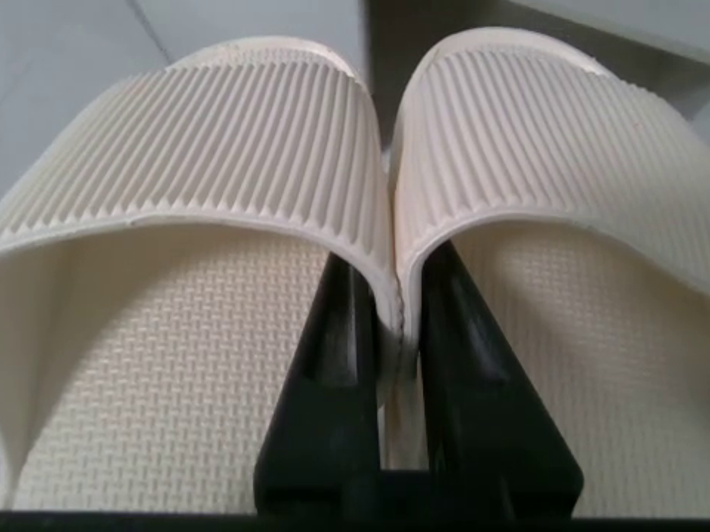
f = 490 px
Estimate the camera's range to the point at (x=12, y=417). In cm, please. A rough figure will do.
Around 10 cm
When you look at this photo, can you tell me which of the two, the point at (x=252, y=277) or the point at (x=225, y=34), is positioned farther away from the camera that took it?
The point at (x=225, y=34)
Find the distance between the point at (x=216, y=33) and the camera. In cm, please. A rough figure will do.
Around 46 cm
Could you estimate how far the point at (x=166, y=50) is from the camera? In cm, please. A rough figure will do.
Around 55 cm
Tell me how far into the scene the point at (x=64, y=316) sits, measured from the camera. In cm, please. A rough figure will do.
Around 12 cm
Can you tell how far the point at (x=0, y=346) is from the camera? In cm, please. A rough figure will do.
Around 10 cm
